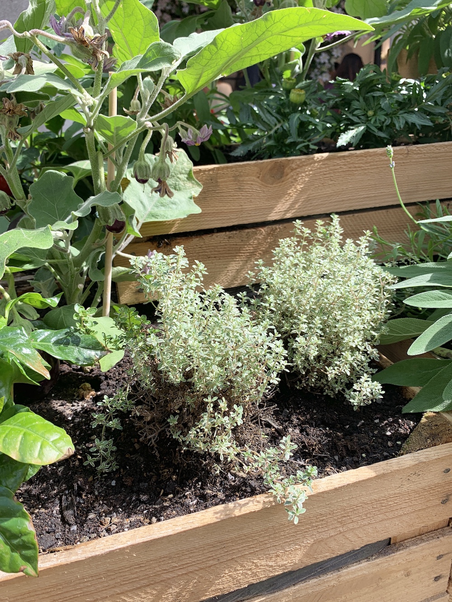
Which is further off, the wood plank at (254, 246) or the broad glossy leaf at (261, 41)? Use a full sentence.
Between the wood plank at (254, 246) and the broad glossy leaf at (261, 41), the greater distance from the camera belongs to the wood plank.
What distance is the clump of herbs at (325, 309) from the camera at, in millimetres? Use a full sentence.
Measured from the camera, the clump of herbs at (325, 309) is 982 mm away.
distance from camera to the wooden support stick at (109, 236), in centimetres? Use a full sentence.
Along the camera's viewing axis, the wooden support stick at (109, 236) is 94.2 cm out.
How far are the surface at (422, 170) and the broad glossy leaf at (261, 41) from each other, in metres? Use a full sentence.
The actual distance between the surface at (422, 170) and the broad glossy leaf at (261, 41) is close to 0.498 m.
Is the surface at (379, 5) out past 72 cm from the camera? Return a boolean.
True
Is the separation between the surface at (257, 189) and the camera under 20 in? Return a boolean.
False
